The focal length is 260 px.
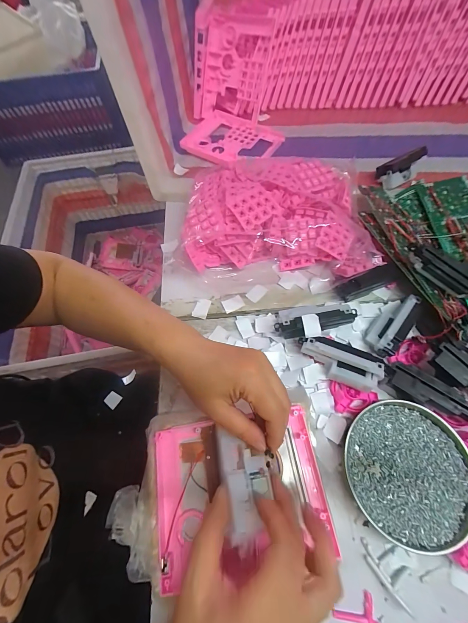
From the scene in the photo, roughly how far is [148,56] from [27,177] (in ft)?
3.079

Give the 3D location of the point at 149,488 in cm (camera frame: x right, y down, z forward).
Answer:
(-8.7, 18.2, 26.4)

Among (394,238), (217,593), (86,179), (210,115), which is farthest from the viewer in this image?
(86,179)

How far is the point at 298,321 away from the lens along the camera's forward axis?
0.338 metres

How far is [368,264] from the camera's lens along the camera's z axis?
35.3 cm

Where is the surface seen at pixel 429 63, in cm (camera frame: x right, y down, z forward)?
(37.4, -47.4, 49.3)

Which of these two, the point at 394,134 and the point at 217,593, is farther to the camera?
the point at 394,134

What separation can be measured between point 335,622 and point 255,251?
0.419 m

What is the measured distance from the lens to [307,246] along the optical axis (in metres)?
0.376

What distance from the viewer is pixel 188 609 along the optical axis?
0.549ft

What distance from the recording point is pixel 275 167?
0.391 meters

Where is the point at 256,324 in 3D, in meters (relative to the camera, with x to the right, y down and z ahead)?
(0.032, 0.019, 0.371)

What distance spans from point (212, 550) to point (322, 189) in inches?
17.22

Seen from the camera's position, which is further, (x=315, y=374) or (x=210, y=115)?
(x=210, y=115)

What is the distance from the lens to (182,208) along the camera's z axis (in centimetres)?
49.1

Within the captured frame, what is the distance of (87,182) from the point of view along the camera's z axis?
104.8cm

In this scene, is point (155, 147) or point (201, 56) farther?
point (201, 56)

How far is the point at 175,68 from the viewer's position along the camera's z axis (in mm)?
474

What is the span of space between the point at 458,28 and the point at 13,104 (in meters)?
1.959

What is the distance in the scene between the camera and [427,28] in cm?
45.7

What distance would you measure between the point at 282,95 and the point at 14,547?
79.3 cm

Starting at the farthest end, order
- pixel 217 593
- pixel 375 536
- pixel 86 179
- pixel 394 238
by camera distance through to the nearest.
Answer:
pixel 86 179, pixel 394 238, pixel 375 536, pixel 217 593

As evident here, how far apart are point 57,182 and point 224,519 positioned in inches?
48.84
